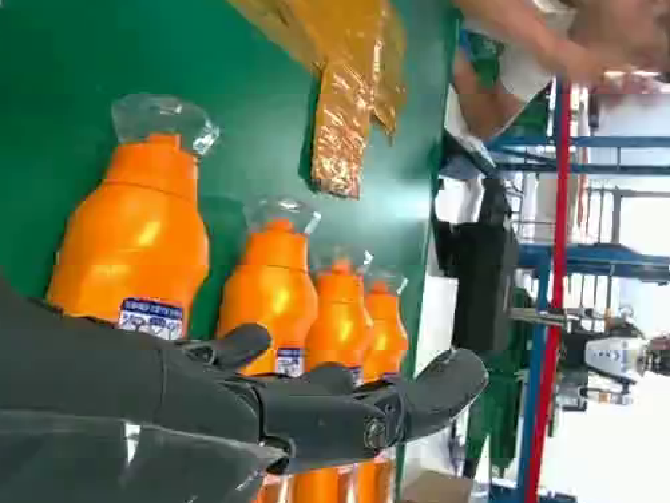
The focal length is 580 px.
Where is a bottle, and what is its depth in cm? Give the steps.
Pixel: (131, 262)
Edge pixels: (87, 196), (203, 228)
Apparent size = sqrt((203 - 87)^2 + (228 - 196)^2) = 120 px
Physical size: about 6.7 cm
Distance from the camera = focal length * physical size / apparent size = 580 * 6.7 / 120 = 32.4 cm
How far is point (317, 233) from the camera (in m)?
0.620
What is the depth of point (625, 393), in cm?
415.8
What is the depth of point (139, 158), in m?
0.327
